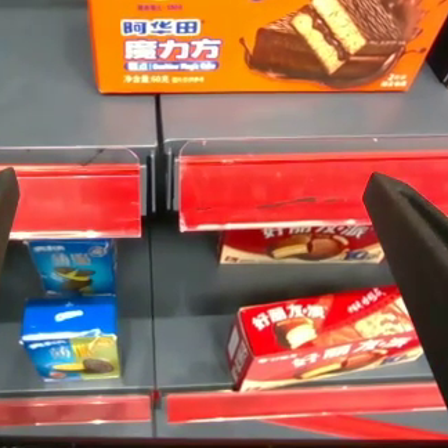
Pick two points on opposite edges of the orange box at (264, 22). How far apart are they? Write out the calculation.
Actual size: about 17.4 cm
Opposite edges: (89, 22), (443, 22)
Size in the image = 443 - 89 = 354 px
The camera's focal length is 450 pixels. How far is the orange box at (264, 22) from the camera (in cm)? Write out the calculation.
Distance = focal length * actual size / size in the image = 450 * 17.4 / 354 = 22.1 cm
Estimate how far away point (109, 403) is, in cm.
53.1
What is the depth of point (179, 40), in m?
0.23
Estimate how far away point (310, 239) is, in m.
0.59
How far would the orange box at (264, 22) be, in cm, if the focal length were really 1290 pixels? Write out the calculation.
Distance = focal length * actual size / size in the image = 1290 * 17.4 / 354 = 63.4 cm
